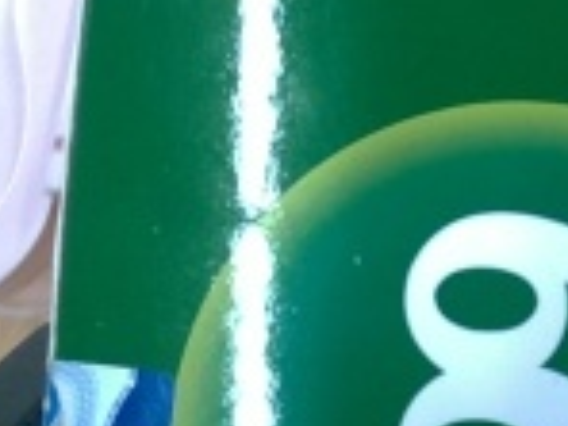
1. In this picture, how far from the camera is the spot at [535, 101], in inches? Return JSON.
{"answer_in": 2.8}
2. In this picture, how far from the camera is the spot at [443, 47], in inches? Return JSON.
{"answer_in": 2.9}
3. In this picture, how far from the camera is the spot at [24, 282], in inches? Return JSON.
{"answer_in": 8.2}
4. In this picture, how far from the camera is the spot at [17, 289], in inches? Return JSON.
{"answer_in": 8.2}
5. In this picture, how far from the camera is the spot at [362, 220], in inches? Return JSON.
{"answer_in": 2.8}
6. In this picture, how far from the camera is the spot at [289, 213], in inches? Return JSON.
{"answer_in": 2.9}
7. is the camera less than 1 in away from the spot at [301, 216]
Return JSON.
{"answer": false}
